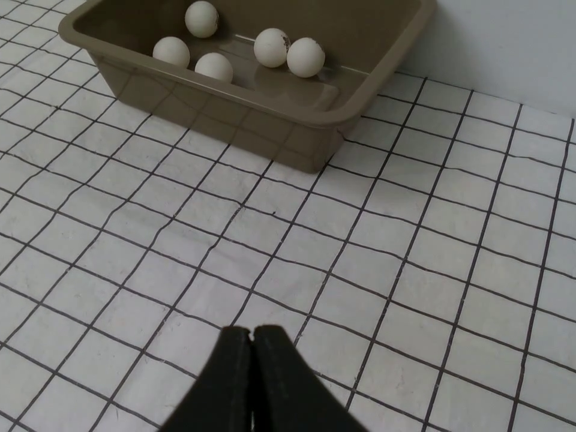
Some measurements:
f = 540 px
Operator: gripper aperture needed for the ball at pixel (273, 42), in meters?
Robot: 0.038 m
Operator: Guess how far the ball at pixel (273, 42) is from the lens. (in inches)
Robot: 23.3 in
